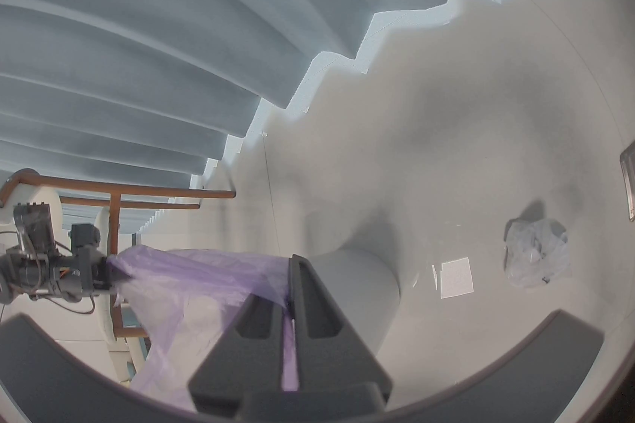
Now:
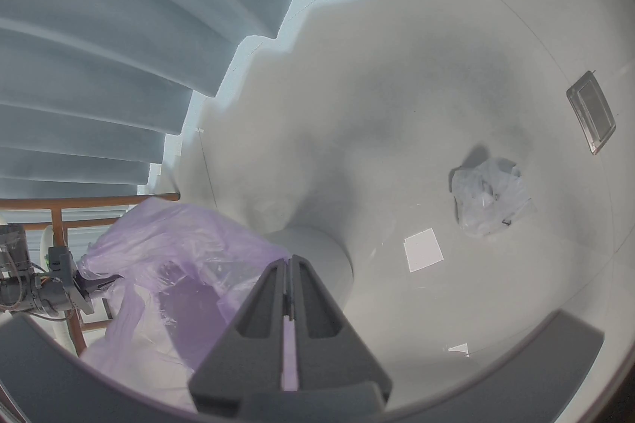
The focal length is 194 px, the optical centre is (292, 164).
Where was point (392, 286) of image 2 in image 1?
[430, 316]
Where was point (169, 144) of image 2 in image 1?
[231, 143]
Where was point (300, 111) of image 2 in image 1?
[372, 136]
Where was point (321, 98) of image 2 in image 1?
[395, 127]
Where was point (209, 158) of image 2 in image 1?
[271, 164]
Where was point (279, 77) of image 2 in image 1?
[352, 98]
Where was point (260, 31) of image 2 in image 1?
[337, 49]
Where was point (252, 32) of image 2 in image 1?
[328, 48]
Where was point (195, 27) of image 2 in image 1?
[273, 38]
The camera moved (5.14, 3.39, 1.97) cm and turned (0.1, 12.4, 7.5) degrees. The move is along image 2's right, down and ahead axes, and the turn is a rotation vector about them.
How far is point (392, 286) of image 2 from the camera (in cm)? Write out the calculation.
Match in image 1: (430, 316)
Lens distortion: too large to triangulate
Estimated depth ≈ 26.4 cm
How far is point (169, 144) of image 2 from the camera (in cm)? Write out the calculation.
Match in image 1: (231, 143)
Lens distortion: too large to triangulate
Estimated depth ≈ 65.0 cm
